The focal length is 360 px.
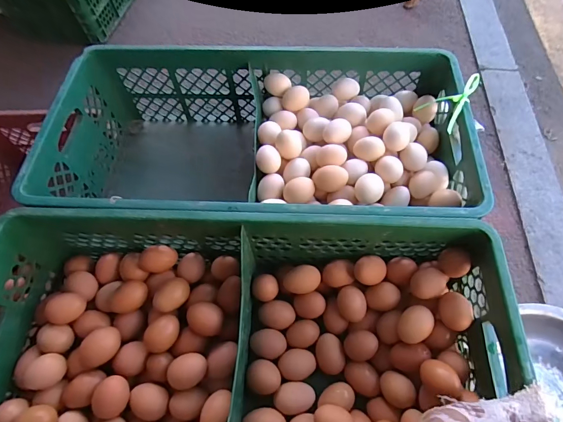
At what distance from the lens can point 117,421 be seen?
1.543 ft

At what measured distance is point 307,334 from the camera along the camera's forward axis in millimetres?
534

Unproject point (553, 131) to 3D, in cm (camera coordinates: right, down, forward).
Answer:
(75.7, -22.1, 97.9)

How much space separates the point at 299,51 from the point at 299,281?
1.283ft

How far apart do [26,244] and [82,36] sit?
0.86m

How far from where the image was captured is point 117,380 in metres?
0.47

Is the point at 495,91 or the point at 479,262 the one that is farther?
the point at 495,91

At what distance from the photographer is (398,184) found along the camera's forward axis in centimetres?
55.7

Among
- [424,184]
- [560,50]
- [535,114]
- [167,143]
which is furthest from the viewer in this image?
[560,50]

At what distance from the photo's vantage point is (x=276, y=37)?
1.15 metres

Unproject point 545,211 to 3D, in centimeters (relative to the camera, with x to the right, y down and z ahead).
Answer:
(61.7, 0.2, 82.2)

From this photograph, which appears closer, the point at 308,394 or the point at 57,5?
the point at 308,394

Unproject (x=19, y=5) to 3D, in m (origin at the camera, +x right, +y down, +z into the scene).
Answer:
(-0.760, -0.596, 1.078)

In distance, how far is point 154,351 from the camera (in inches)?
18.94

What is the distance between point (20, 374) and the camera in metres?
0.46

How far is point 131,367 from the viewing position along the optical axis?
1.601ft

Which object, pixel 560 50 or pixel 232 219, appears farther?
pixel 560 50

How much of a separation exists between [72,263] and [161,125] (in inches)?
13.15

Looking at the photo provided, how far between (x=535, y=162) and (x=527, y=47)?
1.682 ft

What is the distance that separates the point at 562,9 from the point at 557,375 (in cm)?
125.0

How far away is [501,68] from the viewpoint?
105.4 centimetres

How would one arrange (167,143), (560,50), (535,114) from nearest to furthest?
(167,143)
(535,114)
(560,50)

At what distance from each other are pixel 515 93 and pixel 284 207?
0.92 m
